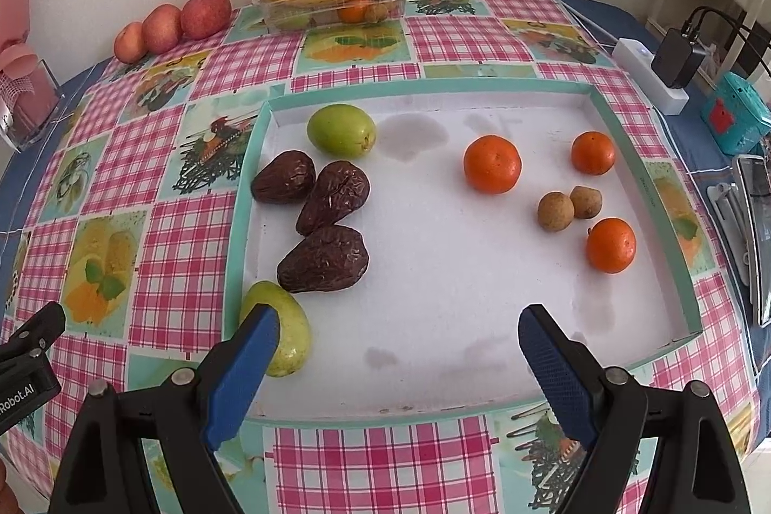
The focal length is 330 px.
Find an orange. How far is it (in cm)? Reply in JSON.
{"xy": [493, 162], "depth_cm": 20.4}
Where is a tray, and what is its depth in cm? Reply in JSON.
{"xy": [420, 340], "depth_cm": 17.9}
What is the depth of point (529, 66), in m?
0.294
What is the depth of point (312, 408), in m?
0.161
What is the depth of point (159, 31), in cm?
33.6
